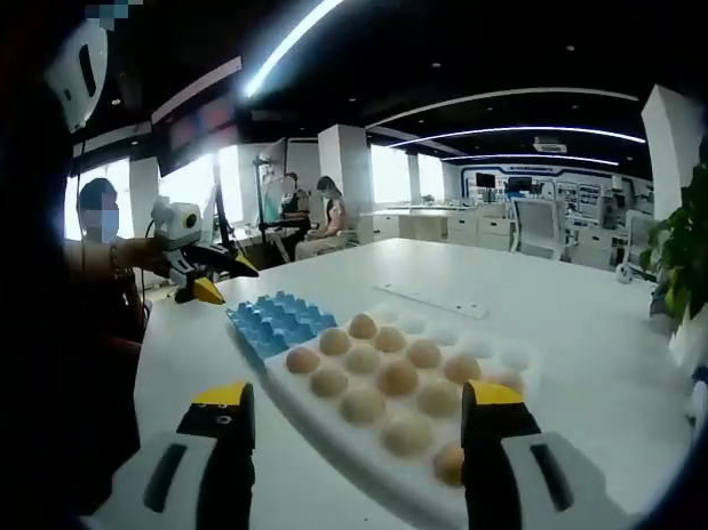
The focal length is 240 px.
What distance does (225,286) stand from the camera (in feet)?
2.35

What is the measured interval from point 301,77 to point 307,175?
2.61 m

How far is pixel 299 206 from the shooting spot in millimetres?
2881

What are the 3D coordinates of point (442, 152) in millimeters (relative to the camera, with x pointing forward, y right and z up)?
(6296, 2610, 3388)

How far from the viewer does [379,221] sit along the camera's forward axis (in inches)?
143.31

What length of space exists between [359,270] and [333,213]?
184.3 cm

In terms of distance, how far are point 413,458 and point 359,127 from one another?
539.6cm

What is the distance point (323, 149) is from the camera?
4647mm

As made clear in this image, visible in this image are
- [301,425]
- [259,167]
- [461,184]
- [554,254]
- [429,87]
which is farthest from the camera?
[461,184]

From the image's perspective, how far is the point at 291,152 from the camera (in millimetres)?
4801

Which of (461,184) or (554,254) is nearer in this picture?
(554,254)

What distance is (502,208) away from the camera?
225.9 centimetres

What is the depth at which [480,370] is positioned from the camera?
8.31 inches

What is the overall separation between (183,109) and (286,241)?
6.157 feet

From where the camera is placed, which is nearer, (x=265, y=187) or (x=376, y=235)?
(x=265, y=187)

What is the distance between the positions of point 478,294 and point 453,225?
2.46m

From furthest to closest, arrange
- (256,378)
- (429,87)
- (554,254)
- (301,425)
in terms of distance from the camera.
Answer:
(429,87) → (554,254) → (256,378) → (301,425)

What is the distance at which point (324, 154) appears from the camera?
15.337ft

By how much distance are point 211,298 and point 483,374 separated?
1.210 ft

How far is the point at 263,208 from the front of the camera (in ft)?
6.43

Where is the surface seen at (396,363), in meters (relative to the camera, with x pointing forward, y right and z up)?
(0.232, 0.044, -0.103)

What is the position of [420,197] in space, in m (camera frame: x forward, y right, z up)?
(6.440, 1.866, 1.933)

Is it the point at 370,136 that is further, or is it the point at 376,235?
the point at 370,136
